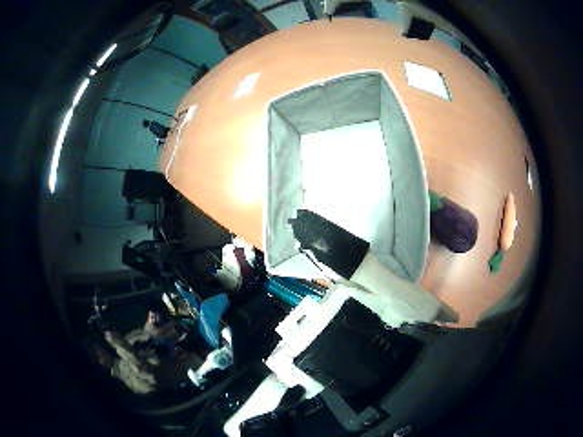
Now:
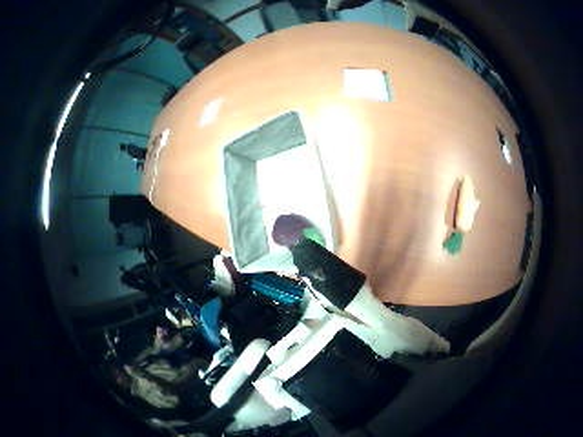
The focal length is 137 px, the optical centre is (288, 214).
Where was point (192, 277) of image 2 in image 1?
[196, 263]
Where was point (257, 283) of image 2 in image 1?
[275, 284]
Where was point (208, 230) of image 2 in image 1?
[225, 214]
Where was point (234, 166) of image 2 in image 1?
[279, 129]
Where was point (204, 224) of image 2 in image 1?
[223, 206]
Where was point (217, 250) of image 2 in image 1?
[230, 238]
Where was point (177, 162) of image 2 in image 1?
[201, 137]
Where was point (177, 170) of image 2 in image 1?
[200, 145]
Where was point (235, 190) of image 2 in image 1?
[279, 159]
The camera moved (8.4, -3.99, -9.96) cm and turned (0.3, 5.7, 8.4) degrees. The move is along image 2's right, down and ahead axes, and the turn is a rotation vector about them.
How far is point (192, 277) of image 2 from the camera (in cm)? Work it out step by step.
Match in image 1: (196, 263)
Lens distortion: too large to triangulate
Estimated depth ≈ 221.4 cm
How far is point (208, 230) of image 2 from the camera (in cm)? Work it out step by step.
Match in image 1: (225, 214)
Lens distortion: too large to triangulate
Estimated depth ≈ 61.3 cm
